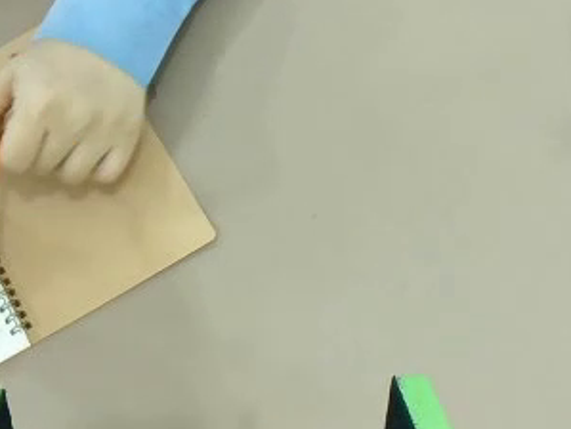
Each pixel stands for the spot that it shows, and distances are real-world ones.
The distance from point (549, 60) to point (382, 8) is 12.6 cm.
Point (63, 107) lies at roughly 37.2 cm from the camera.
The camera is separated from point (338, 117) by 45.7 cm.
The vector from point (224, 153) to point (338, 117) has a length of 8.0 cm.
